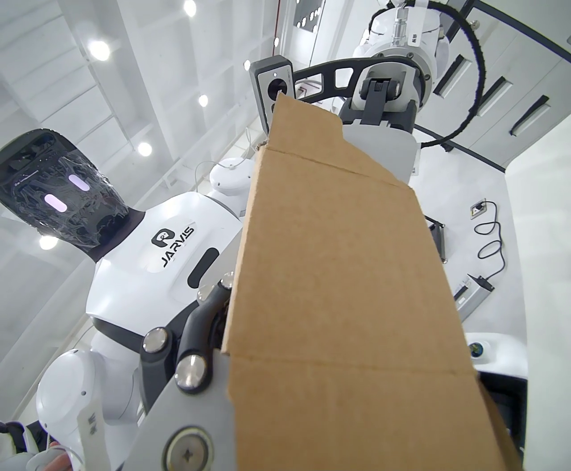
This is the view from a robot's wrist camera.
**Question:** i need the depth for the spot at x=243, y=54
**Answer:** 504.9 centimetres.

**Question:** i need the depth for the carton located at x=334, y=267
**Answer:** 6.6 centimetres.

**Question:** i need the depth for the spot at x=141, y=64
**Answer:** 345.3 centimetres.

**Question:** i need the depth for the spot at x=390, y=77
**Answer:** 14.6 centimetres.

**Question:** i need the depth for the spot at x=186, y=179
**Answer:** 510.0 centimetres.

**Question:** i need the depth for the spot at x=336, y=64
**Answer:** 20.0 centimetres.

